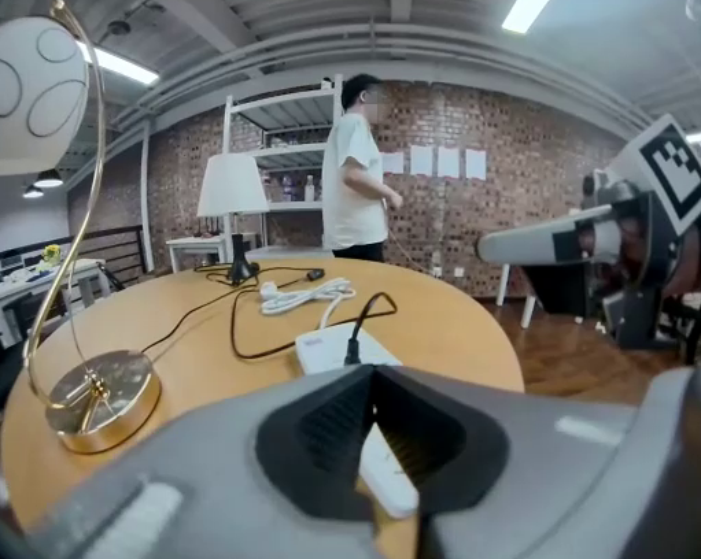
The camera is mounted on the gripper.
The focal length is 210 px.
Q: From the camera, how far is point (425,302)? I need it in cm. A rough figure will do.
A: ~42 cm.
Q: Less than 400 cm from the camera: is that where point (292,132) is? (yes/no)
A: Yes.
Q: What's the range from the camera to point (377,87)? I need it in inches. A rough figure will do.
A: ~31 in.
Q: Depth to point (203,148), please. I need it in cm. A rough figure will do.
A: ~188 cm.
